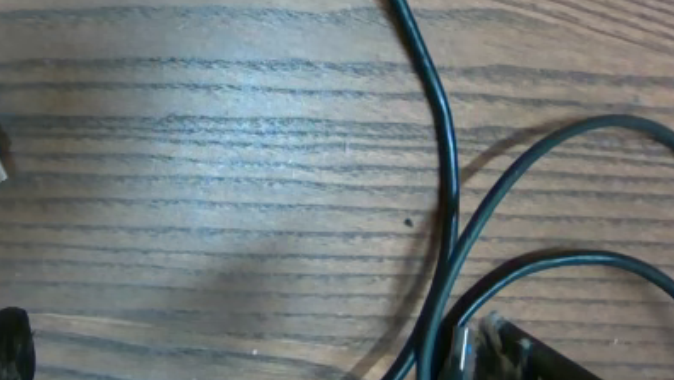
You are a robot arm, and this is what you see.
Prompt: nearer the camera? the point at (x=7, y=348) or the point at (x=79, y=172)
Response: I'd say the point at (x=7, y=348).

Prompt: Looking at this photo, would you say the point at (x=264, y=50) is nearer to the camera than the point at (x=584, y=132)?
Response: Yes.

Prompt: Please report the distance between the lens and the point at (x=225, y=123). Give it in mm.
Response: Around 161 millimeters.

